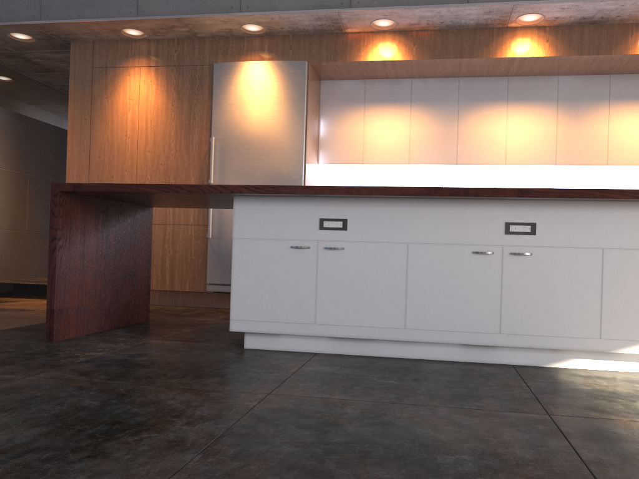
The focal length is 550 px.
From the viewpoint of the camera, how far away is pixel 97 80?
5.73 m

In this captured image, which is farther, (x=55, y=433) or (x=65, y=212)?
(x=65, y=212)

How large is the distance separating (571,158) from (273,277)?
12.0 ft

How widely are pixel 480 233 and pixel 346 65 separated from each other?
3.03 meters

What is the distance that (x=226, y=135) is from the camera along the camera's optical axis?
17.9 feet

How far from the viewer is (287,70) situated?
5.35m

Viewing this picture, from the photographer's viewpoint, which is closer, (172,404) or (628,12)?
(172,404)

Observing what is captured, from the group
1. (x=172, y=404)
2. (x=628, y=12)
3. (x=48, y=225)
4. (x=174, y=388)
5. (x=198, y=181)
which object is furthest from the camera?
(x=48, y=225)

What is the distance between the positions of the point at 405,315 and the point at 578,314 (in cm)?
92

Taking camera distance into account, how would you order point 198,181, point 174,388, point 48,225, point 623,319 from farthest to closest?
point 48,225 → point 198,181 → point 623,319 → point 174,388

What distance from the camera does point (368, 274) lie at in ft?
10.3

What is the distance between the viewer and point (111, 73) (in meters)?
5.70

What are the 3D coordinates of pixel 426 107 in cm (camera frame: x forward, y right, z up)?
(573, 86, 149)

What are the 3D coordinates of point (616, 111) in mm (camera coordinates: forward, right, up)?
(5438, 2687, 1375)

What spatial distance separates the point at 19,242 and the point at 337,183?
3.92m

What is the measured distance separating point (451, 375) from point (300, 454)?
1.31 meters

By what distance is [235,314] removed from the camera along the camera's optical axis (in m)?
3.26

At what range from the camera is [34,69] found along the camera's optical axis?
6.74 metres

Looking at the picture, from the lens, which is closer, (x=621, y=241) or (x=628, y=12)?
(x=621, y=241)

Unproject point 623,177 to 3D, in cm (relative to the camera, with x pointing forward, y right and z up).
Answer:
(564, 286, 76)

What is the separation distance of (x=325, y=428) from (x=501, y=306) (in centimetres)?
152

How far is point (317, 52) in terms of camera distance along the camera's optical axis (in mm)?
5363

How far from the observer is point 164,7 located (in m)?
5.09
